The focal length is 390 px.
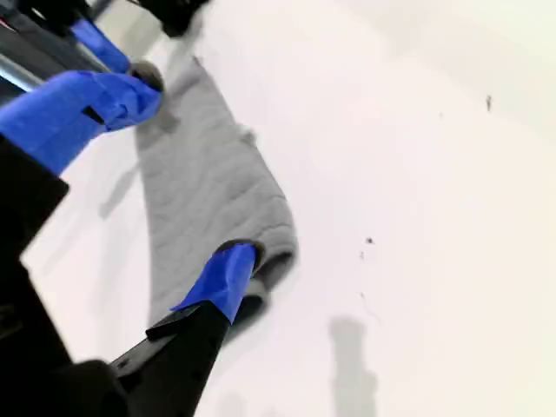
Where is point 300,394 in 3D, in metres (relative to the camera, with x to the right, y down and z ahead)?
(0.009, 0.088, 0.186)

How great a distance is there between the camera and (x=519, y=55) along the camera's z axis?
0.172m

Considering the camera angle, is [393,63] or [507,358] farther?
[393,63]

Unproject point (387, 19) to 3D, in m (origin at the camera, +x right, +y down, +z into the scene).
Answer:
(0.064, -0.114, 0.239)

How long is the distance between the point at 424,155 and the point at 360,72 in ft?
0.263

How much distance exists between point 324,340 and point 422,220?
0.238ft

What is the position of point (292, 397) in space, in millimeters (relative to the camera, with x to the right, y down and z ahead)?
(5, 90, 188)

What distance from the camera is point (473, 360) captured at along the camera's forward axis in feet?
0.472

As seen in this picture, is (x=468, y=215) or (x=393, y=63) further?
(x=393, y=63)

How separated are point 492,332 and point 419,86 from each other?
125mm

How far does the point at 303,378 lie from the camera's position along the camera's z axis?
188 mm

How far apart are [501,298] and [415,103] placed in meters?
0.106

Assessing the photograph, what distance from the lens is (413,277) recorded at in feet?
0.554

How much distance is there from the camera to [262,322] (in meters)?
0.216

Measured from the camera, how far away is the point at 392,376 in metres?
0.162

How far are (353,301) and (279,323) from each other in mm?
46

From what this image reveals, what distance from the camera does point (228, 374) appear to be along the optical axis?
218 millimetres

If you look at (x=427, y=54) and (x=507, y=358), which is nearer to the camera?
(x=507, y=358)

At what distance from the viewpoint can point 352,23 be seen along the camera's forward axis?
0.260 m

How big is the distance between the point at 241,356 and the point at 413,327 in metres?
0.100

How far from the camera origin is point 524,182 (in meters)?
0.152
